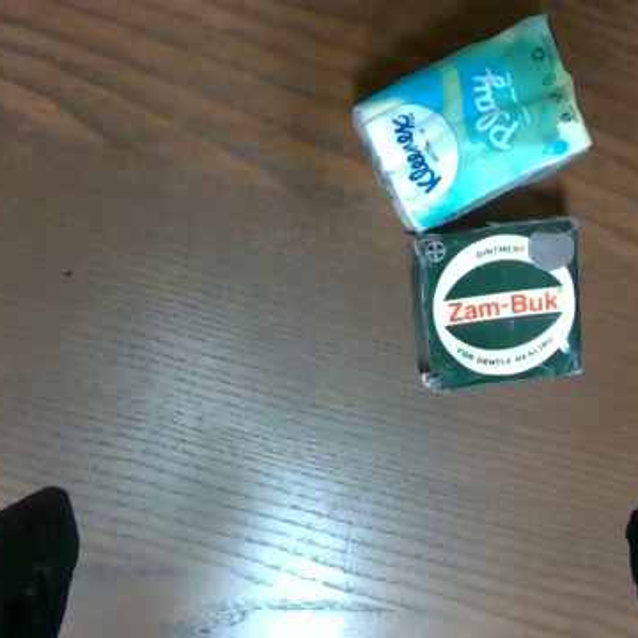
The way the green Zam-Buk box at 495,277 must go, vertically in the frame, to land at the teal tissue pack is up.
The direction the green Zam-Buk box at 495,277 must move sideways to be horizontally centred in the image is left.
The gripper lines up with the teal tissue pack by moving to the right.
